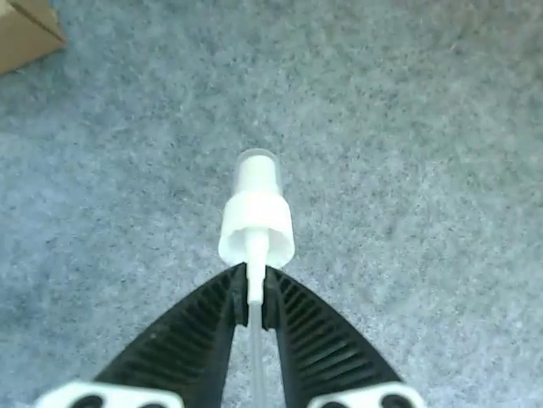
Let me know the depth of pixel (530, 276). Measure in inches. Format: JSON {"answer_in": 7.2}
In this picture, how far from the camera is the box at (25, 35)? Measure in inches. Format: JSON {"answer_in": 5.5}
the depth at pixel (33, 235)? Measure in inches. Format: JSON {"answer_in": 6.6}
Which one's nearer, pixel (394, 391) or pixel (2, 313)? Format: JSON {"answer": "pixel (394, 391)"}
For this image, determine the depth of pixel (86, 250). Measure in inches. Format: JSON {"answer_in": 6.7}
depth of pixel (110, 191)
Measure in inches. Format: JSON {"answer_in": 6.6}
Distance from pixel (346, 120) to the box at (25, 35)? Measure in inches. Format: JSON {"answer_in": 5.1}
